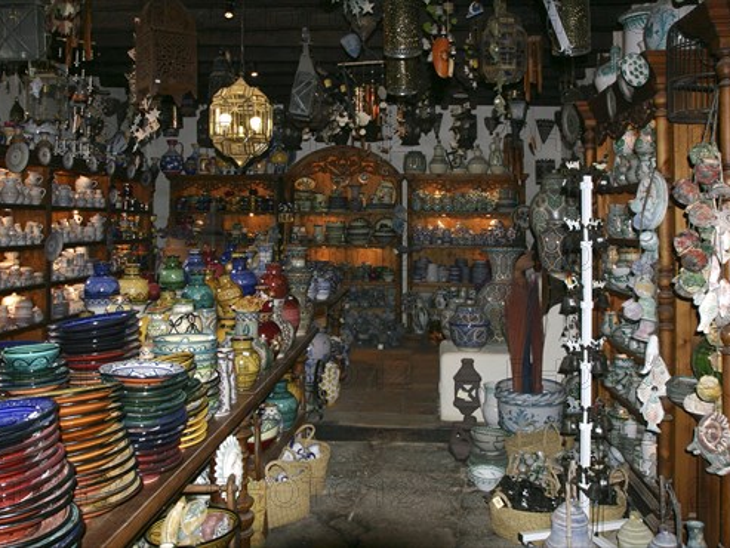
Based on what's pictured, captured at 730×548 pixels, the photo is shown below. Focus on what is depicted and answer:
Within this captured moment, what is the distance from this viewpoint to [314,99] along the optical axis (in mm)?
4567

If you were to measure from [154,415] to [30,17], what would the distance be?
2.58 metres

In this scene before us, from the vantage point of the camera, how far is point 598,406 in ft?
11.8

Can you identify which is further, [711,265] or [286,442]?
[286,442]

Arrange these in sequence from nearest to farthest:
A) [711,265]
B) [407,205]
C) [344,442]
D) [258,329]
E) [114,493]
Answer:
[114,493], [711,265], [258,329], [344,442], [407,205]

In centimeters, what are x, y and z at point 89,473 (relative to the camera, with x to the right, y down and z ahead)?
(-60, 44, 161)

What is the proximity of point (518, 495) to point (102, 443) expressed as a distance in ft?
8.46

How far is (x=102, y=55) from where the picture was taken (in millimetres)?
6855

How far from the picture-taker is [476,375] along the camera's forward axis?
5284 millimetres

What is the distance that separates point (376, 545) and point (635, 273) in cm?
184

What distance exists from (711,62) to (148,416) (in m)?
2.59

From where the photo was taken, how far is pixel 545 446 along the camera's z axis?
4.13m

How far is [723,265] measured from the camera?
2.71 meters

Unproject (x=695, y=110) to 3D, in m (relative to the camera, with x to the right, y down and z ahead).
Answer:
(1.37, -0.68, 3.08)

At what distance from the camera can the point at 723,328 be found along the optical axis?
2.69 metres

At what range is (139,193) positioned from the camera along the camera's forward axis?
8326 millimetres

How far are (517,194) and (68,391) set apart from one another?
7.23 metres

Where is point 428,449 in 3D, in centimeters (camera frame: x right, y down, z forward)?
(44, 121, 509)

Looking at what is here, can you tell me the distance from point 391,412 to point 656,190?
10.4 ft

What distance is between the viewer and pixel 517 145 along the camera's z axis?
8.29m

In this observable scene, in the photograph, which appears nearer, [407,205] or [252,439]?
[252,439]

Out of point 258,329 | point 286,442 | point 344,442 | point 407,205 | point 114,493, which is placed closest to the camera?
point 114,493

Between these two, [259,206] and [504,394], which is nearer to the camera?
[504,394]
